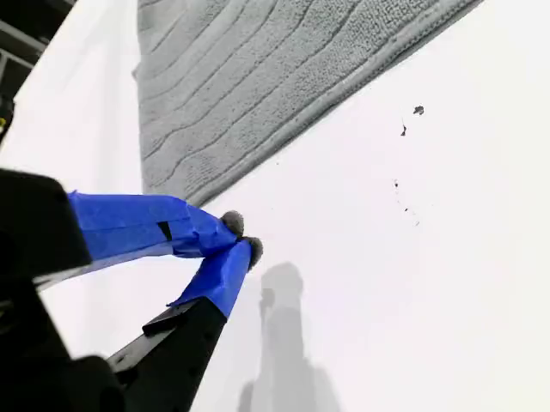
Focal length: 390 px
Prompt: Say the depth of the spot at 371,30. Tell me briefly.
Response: 16.4 cm.

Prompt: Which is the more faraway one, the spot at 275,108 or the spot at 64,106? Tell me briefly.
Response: I'd go with the spot at 64,106.

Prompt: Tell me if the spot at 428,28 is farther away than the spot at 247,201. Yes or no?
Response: No

